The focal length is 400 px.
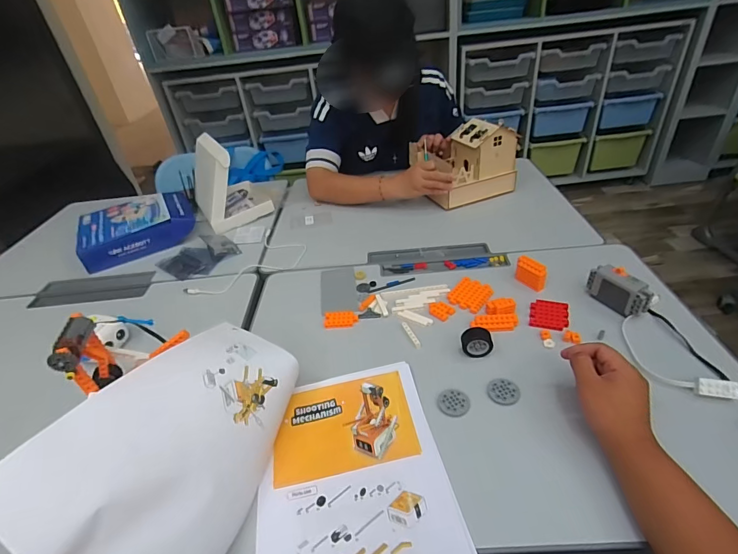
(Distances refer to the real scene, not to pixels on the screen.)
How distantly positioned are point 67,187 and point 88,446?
201.9 centimetres

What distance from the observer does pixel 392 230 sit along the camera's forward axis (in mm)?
910

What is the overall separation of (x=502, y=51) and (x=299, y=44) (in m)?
0.939

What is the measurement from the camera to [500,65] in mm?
1850

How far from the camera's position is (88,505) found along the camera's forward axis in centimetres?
33.8

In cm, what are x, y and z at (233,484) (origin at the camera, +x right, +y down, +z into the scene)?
(-14.2, 21.7, 41.7)

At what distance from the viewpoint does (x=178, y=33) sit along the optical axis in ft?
6.169

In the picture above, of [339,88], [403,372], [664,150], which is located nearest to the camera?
[403,372]

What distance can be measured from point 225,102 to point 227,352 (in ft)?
5.958

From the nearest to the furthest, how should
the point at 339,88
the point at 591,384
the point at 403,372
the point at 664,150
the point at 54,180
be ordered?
the point at 591,384 → the point at 403,372 → the point at 339,88 → the point at 54,180 → the point at 664,150

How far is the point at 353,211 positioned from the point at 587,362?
64.3 centimetres

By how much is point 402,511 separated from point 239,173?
1198mm

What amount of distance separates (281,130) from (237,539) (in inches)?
76.61

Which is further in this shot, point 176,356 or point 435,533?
point 176,356

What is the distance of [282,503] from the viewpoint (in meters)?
0.442

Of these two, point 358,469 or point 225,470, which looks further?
point 358,469

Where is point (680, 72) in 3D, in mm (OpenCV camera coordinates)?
(1494, -981, 1907)

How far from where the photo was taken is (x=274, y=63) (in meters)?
1.870

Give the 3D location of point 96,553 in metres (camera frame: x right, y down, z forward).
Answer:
(-0.228, 0.231, 0.332)

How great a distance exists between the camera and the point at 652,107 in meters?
2.004

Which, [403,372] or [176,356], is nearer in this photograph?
[176,356]

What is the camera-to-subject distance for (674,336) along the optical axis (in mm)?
572

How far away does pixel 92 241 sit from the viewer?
87.0 centimetres
